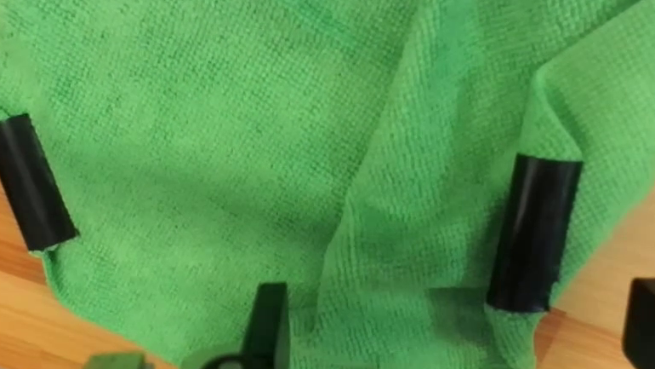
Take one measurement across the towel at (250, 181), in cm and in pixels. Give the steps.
Real size ≈ 21.8 cm
Opposite edges: (2, 181), (653, 181)
Size in the image = 653 − 2 = 651 px
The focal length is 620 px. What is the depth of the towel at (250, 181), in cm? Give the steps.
Distance from the camera = focal length × real size ÷ size in the image = 620 × 21.8 ÷ 651 = 20.8 cm
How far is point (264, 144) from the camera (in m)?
0.213
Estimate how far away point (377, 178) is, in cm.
19.9
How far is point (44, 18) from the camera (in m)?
0.206
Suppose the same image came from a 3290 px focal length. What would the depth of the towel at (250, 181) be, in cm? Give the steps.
Distance from the camera = focal length × real size ÷ size in the image = 3290 × 21.8 ÷ 651 = 110.2 cm
